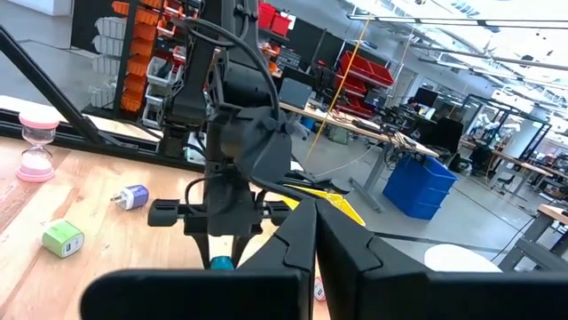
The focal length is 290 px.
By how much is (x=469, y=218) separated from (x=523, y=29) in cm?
307.7

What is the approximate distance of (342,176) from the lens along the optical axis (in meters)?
3.38

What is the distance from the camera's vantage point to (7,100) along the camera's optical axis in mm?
585

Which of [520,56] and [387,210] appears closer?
[387,210]

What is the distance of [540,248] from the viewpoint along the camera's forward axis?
2017 millimetres

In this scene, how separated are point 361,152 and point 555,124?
10.387 ft

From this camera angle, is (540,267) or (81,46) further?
(81,46)

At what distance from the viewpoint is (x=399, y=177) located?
3243 mm

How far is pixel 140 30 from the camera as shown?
2.20 m

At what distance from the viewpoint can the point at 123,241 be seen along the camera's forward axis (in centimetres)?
39.0

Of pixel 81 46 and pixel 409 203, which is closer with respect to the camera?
pixel 409 203

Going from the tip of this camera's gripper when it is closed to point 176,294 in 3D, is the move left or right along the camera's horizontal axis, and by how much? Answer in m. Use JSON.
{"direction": "left", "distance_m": 0.024}

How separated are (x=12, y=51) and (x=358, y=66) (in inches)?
178.00

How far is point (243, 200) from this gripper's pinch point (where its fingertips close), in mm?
219

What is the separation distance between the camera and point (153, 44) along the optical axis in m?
2.23

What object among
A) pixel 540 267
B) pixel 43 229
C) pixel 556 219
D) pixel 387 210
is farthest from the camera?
pixel 387 210

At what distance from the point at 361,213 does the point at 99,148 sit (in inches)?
98.88

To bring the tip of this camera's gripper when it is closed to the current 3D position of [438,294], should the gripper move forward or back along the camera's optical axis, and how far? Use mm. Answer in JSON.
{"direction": "back", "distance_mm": 74}

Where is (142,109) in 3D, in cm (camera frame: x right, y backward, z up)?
(-119.5, -239.0, 43.0)

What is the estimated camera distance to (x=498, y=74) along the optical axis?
470.1cm

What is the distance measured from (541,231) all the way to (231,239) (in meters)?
2.46

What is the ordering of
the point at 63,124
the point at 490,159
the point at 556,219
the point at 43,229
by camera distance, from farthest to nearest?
the point at 490,159 → the point at 556,219 → the point at 63,124 → the point at 43,229

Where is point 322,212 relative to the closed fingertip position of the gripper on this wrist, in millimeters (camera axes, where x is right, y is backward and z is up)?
(1, 18, 2)

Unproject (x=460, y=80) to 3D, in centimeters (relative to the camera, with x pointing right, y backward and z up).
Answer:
(298.3, -487.0, 138.0)

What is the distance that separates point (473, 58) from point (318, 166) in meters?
3.53

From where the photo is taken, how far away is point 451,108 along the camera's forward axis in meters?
4.90

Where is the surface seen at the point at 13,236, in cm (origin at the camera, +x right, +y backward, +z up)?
(-32.2, -33.8, -8.8)
